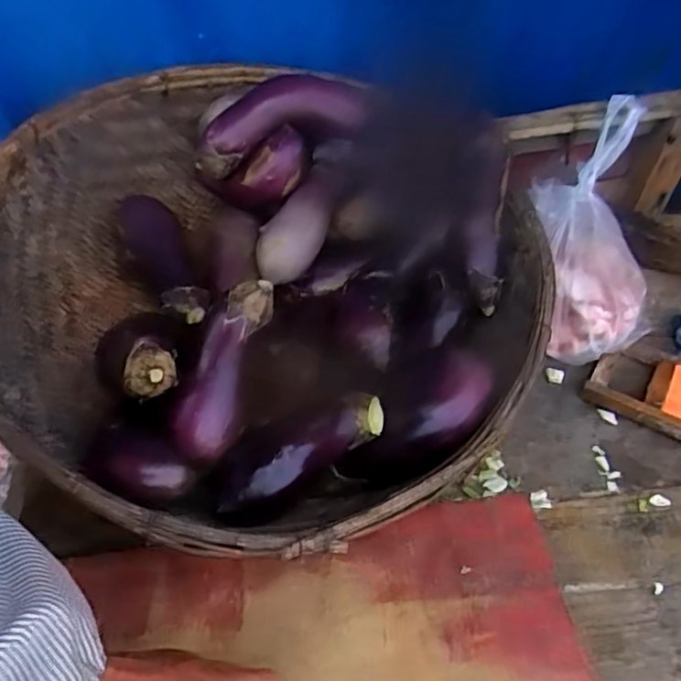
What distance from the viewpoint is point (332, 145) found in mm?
586

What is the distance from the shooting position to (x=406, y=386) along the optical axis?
49.9 cm

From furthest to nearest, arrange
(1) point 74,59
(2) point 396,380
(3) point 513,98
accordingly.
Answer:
1. (3) point 513,98
2. (1) point 74,59
3. (2) point 396,380

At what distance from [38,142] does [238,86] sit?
230 mm

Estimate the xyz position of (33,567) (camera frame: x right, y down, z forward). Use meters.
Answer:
(-0.154, 0.114, 0.309)

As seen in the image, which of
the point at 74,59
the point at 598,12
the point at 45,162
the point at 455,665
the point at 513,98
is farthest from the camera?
the point at 513,98

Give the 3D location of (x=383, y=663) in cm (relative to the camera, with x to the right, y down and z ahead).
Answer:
(3.0, 22.2, 42.3)

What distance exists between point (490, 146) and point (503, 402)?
271mm

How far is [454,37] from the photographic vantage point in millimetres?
876

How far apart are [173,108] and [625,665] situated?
0.67 metres

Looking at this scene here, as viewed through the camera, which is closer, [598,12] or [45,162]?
[45,162]

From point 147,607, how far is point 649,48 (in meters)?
1.00

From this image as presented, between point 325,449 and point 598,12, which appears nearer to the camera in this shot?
point 325,449

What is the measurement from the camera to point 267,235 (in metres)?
0.57

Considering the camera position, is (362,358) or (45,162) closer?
(362,358)

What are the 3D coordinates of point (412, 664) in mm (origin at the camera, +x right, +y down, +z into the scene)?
(49, 223, 423)

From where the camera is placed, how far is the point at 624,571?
1.628 ft

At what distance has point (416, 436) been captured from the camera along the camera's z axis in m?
0.47

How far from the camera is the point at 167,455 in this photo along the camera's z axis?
43.4 centimetres

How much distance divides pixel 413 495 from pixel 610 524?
0.22 meters

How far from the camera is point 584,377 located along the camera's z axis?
63.8 cm

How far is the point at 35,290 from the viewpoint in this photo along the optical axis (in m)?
0.57

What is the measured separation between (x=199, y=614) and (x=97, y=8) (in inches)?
23.10
